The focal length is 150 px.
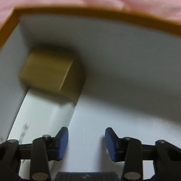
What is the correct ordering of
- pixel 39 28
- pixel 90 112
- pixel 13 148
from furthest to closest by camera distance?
1. pixel 90 112
2. pixel 39 28
3. pixel 13 148

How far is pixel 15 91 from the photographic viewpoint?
0.17 m

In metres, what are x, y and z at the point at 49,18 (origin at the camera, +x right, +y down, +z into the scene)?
(-0.037, -0.066, 0.130)

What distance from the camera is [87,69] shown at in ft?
0.65

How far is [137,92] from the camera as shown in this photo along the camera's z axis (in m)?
0.19

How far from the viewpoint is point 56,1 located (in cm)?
24.0

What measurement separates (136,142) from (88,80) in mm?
129

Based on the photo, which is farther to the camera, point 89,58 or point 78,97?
point 78,97

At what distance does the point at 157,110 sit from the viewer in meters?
0.18

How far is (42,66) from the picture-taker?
6.56 inches

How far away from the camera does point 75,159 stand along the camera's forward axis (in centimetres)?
17.3

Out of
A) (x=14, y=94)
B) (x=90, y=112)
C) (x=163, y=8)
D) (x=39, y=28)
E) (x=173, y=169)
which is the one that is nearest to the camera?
(x=173, y=169)

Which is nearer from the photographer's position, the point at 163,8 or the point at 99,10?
the point at 99,10

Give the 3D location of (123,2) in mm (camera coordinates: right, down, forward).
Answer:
(59, -157, 247)

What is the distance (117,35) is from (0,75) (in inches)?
4.72

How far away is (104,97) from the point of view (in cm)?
19.7

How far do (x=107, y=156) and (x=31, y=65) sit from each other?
135 millimetres

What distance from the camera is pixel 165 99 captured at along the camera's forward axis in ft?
0.59

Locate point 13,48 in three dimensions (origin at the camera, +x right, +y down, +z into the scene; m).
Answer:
(-0.082, -0.045, 0.150)

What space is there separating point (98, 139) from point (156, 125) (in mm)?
72

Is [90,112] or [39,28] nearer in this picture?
[39,28]

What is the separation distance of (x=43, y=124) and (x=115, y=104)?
89 millimetres

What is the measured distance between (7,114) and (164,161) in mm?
167
